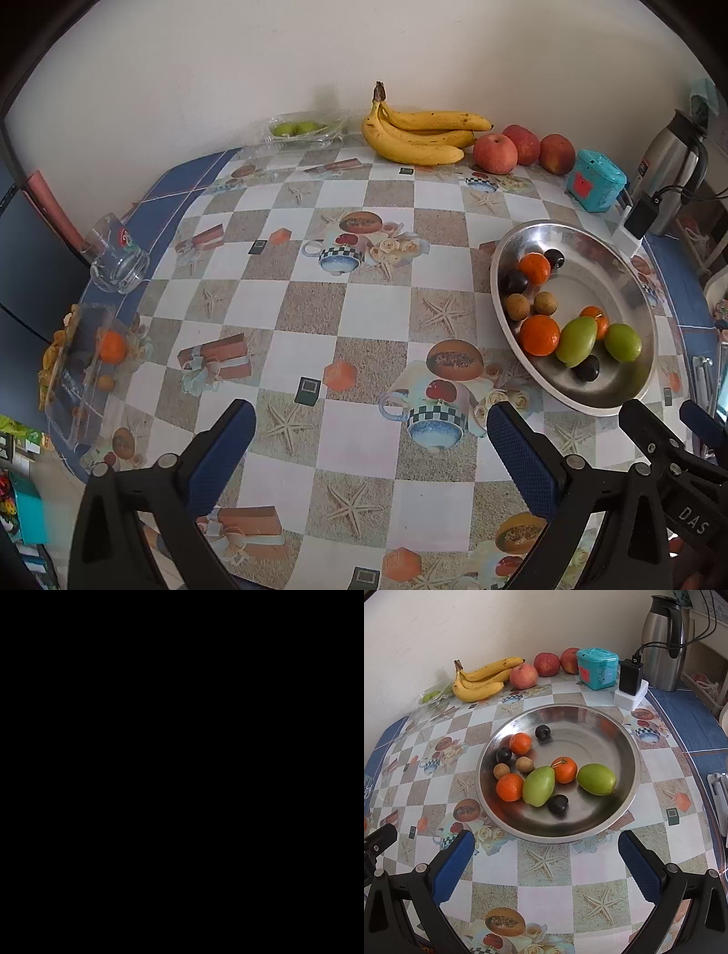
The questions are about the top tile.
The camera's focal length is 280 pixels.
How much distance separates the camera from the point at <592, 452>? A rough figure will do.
~18 cm.

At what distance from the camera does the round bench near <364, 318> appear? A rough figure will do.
~27 cm.

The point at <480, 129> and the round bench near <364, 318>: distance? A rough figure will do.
~39 cm.

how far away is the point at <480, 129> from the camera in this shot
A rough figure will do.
~37 cm.

